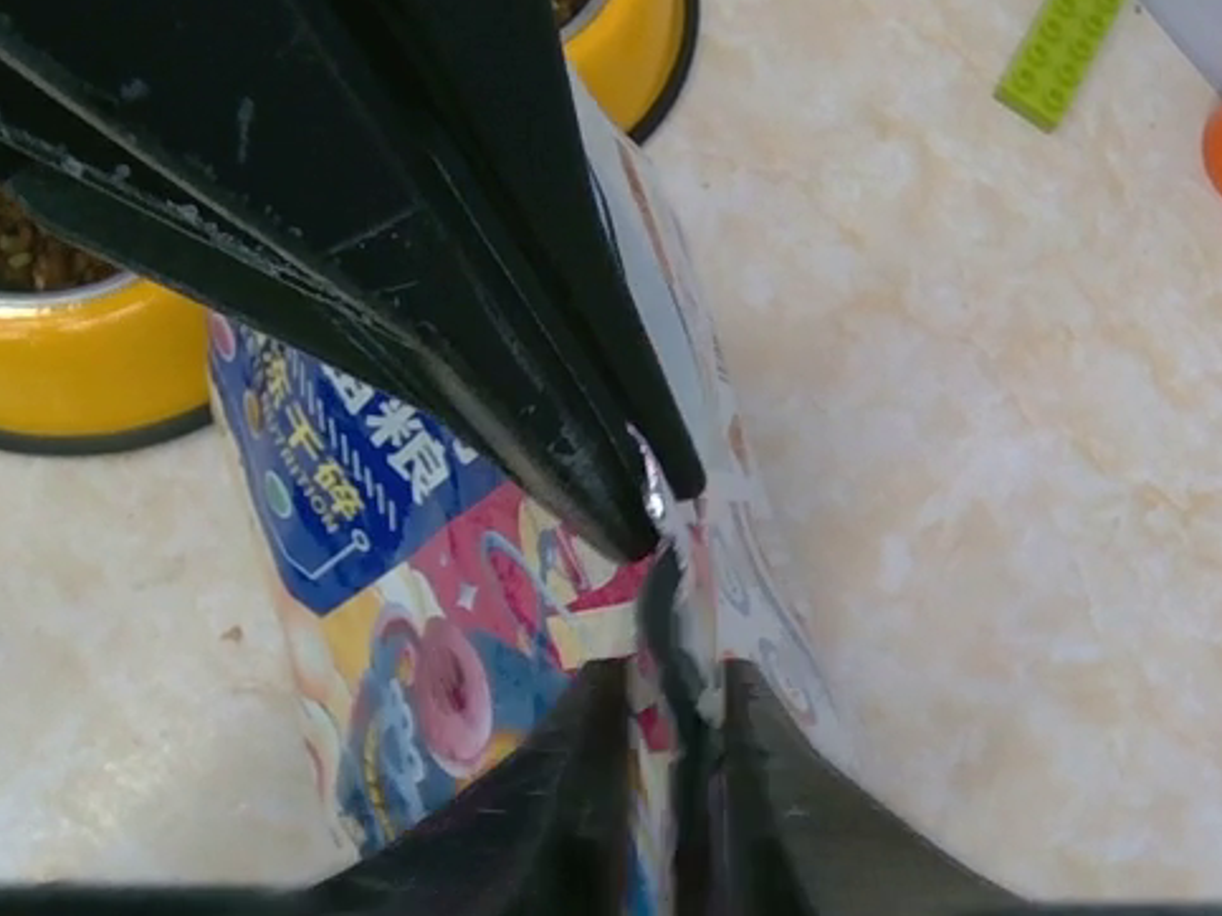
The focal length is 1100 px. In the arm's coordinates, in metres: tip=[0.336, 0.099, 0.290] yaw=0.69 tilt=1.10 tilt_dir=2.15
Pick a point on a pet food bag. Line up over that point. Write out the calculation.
Pet food bag: pixel (449, 600)
Spot straight below the gripper: (521, 744)
Error right in the image ~ -0.030 m
Error up in the image ~ 0.021 m
Image right, in the arm's axes = (cos(yaw), sin(yaw)) = (cos(0.69), sin(0.69)) = (0.771, 0.637)
Image up, in the arm's axes = (-sin(yaw), cos(yaw)) = (-0.637, 0.771)
Move = error right * image right + error up * image up = -0.030 * (0.771, 0.637) + 0.021 * (-0.637, 0.771) = (-0.037, -0.003) m
New position = tip + move = (0.336, 0.099) + (-0.037, -0.003) = (0.299, 0.096) m
Distance to move = sqrt((-0.037)**2 + (-0.003)**2) = 0.037 m
Lined up before the move (within 0.02 m)? 0.037 >= 0.02, so no
